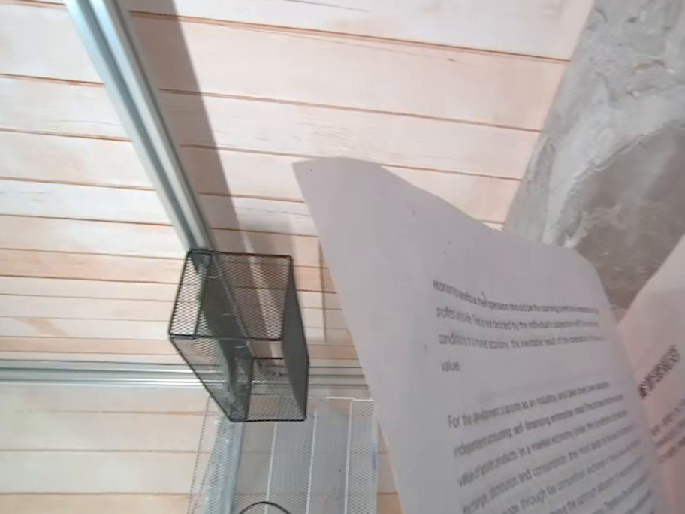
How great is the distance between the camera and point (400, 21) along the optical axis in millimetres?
441

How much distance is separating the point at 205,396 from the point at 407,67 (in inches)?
31.33

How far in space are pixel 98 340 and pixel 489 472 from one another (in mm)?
1016

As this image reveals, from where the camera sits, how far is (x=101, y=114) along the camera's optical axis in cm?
57.2

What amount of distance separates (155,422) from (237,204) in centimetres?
56.7

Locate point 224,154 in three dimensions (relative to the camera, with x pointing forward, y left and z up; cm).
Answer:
(59.9, 12.7, 10.4)

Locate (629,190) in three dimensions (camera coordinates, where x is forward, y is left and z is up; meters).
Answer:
(0.292, -0.176, 0.038)

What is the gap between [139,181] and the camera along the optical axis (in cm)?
64.7

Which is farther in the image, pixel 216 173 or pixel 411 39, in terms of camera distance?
pixel 216 173

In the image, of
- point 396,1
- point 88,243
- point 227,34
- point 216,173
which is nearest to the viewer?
point 396,1

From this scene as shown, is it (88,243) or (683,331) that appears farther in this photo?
(88,243)

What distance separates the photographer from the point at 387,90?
501mm

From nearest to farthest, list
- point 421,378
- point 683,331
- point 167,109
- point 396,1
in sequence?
point 421,378 → point 683,331 → point 396,1 → point 167,109

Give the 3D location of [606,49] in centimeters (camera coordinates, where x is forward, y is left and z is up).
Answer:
(33.6, -18.1, 13.3)

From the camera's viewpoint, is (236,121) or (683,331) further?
(236,121)

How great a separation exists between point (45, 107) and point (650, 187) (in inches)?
22.41

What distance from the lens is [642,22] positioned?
291 mm

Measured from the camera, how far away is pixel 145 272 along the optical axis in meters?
0.81

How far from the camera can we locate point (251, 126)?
56.2 centimetres

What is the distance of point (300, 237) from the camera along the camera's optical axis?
70.9 cm

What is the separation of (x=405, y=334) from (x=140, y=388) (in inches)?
42.21

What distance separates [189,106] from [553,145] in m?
0.36

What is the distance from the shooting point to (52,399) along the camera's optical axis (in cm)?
105.8
